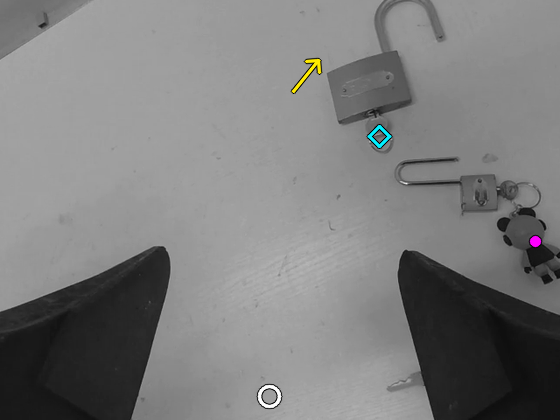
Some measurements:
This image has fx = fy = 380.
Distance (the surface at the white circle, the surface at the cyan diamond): 26 cm
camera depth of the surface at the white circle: 34 cm
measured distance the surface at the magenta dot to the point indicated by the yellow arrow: 25 cm
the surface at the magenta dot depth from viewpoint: 28 cm
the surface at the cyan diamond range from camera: 35 cm
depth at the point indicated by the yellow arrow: 38 cm
